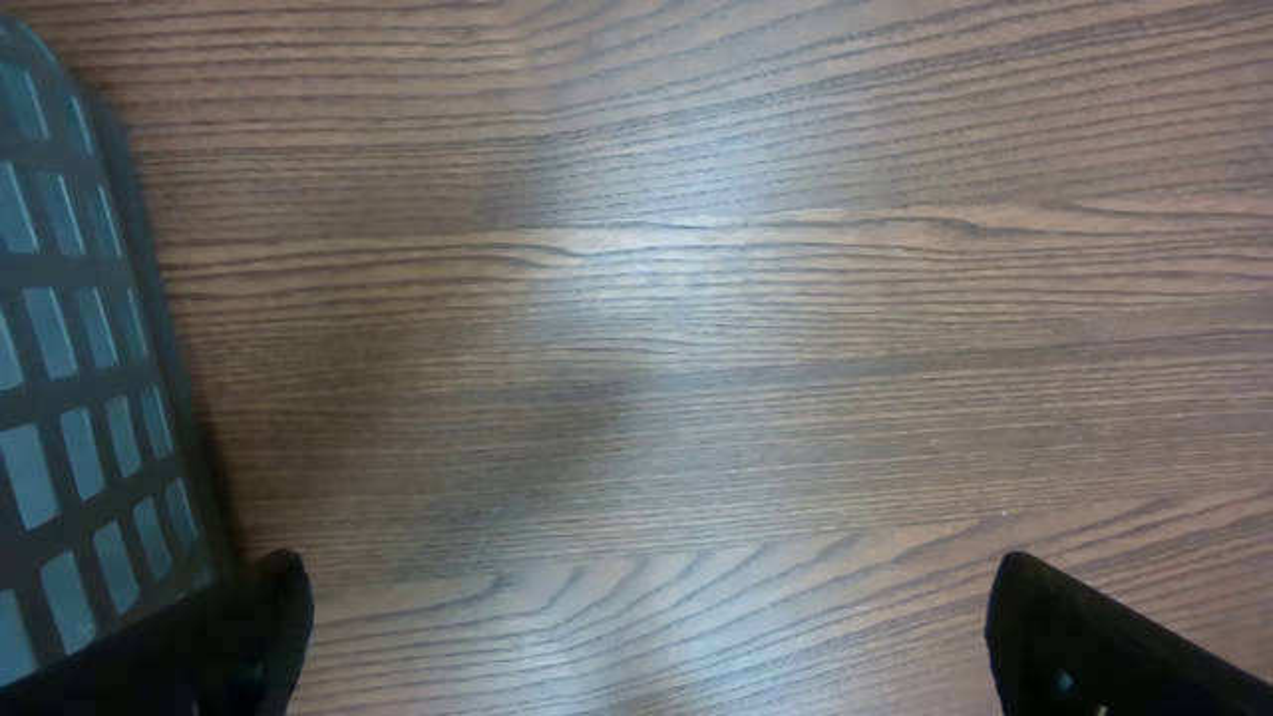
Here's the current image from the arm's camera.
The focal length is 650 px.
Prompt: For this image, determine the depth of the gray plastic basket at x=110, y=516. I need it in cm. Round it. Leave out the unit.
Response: 20

